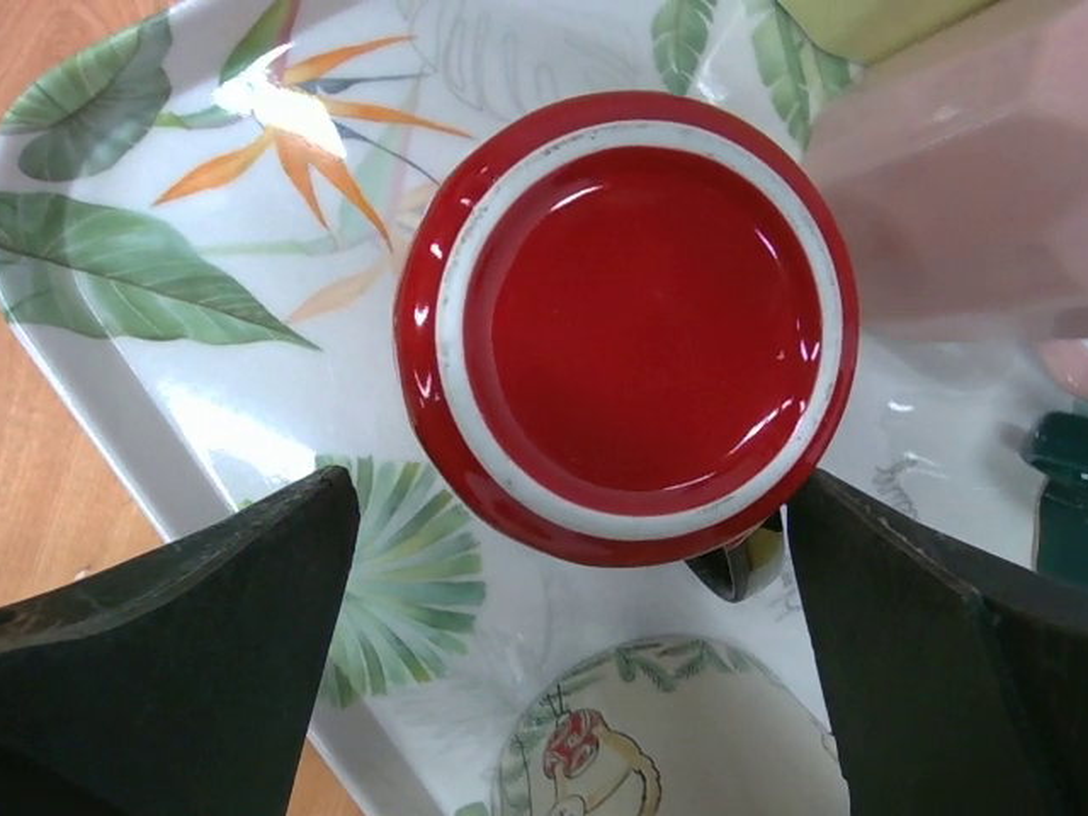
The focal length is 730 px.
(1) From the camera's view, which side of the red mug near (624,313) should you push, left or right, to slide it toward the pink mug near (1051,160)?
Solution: left
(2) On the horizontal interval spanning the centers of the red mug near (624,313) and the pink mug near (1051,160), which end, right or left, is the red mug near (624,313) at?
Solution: left
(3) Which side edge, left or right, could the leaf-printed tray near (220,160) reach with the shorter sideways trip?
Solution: left
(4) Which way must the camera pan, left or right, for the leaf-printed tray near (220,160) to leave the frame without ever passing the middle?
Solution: right
